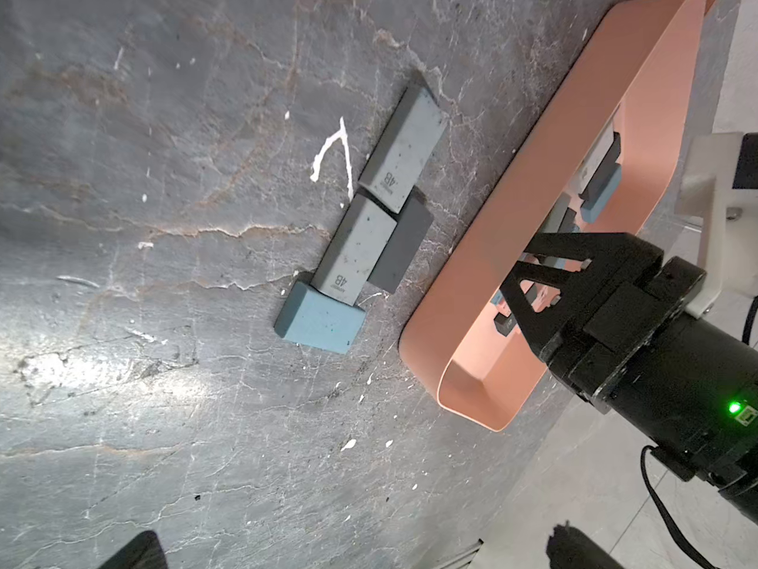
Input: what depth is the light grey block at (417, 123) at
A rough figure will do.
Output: approx. 17cm
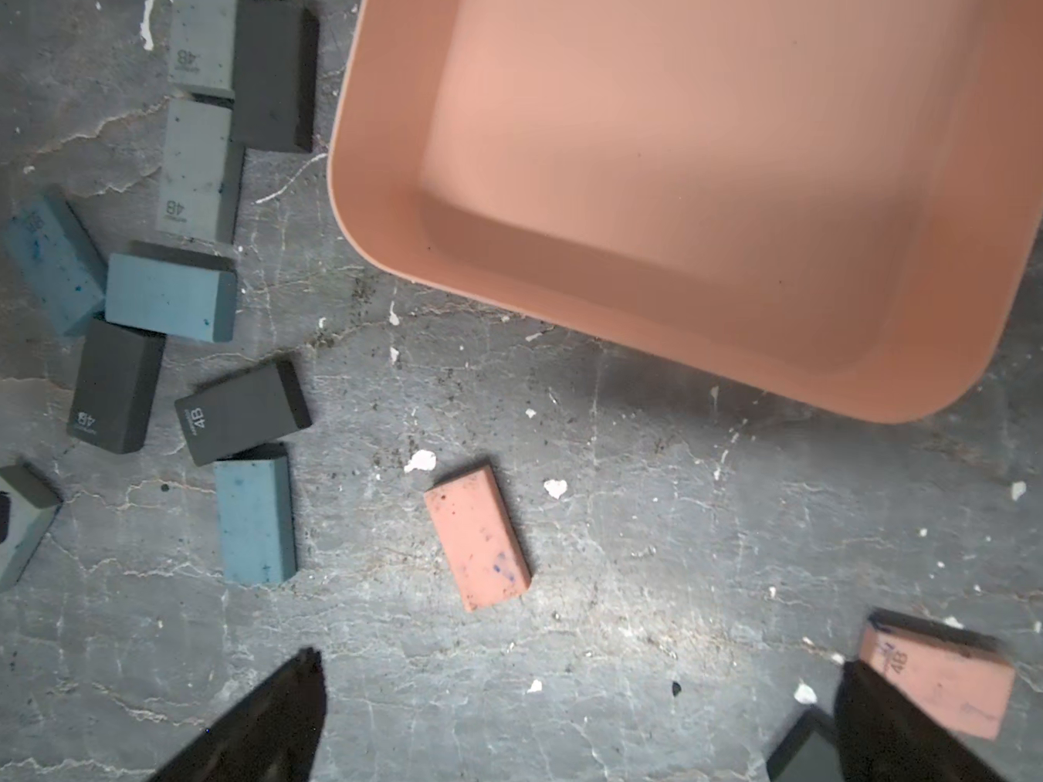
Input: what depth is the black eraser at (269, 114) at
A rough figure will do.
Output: approx. 18cm
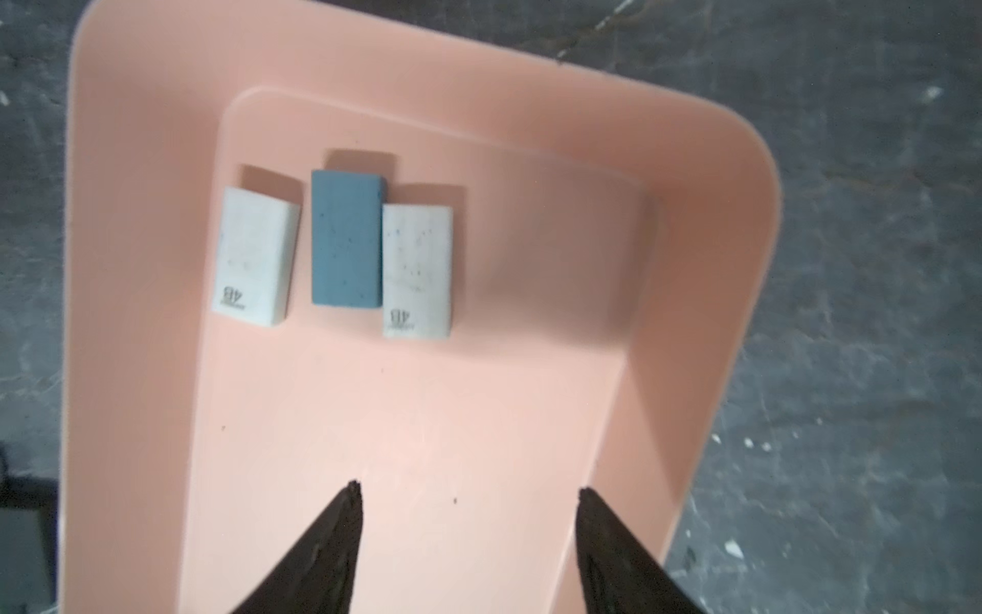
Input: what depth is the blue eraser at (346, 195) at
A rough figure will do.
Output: approx. 12cm
